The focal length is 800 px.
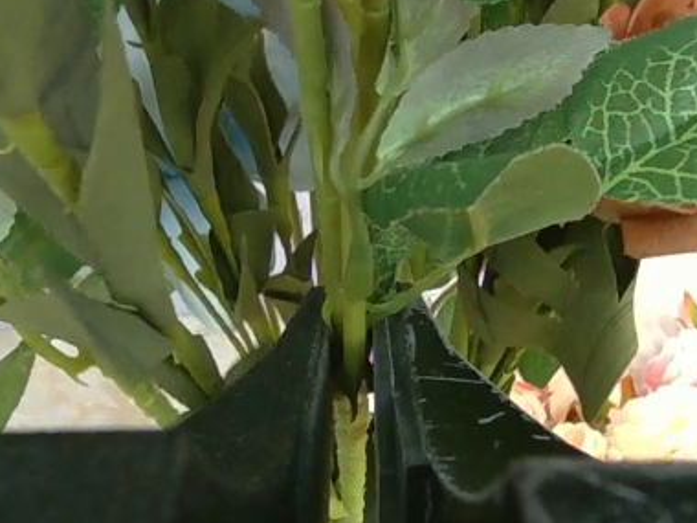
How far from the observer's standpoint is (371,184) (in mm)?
112

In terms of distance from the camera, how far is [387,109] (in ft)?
0.34

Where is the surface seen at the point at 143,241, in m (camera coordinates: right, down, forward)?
(-0.035, -0.004, 0.135)

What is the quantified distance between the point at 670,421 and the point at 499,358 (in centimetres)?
28.0

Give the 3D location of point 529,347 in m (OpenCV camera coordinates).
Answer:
(0.040, 0.019, 0.177)

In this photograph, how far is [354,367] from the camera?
127 millimetres

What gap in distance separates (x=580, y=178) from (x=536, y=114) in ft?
0.04

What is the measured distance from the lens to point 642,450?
0.41 metres

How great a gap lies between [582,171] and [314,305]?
0.151 ft

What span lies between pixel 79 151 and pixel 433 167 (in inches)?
2.26

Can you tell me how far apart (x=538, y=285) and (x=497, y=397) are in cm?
7.8

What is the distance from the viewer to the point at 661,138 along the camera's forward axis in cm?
11.5

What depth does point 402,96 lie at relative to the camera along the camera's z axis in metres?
0.10

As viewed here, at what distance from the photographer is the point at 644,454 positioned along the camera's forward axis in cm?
40.9

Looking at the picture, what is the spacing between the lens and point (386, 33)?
0.10 meters

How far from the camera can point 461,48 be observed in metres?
0.10

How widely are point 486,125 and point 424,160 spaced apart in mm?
10

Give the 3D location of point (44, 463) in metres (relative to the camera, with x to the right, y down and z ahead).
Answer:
(-0.013, 0.009, 0.036)
